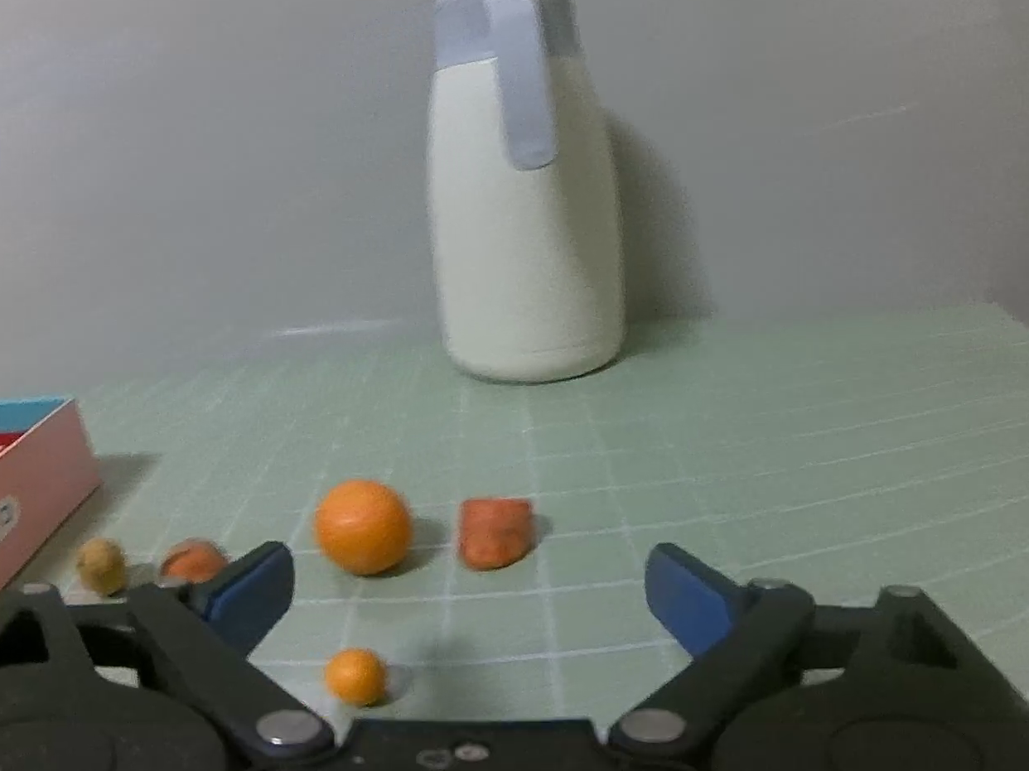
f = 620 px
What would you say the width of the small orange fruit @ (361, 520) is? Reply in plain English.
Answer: About 0.039 m, judging by the image.
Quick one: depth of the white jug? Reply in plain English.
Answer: Roughly 0.359 m from the viewpoint.
